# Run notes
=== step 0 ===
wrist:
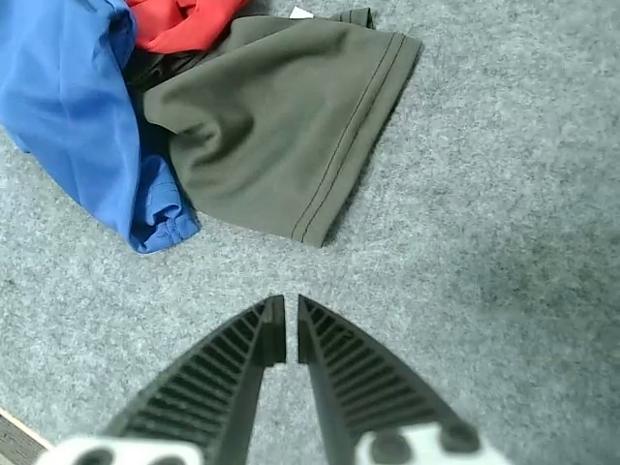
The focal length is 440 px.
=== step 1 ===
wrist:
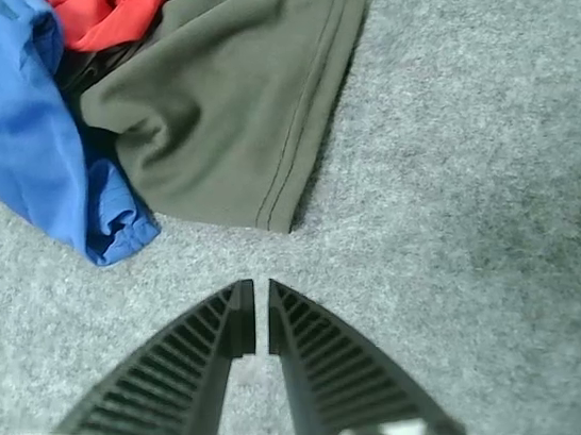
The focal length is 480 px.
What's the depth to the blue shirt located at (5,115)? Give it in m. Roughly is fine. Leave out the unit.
0.26

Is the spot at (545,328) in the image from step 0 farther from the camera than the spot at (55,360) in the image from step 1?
no

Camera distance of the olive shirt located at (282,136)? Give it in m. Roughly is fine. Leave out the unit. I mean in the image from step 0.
0.27

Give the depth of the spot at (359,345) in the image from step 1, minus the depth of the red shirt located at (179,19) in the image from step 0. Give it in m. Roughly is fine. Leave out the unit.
-0.18

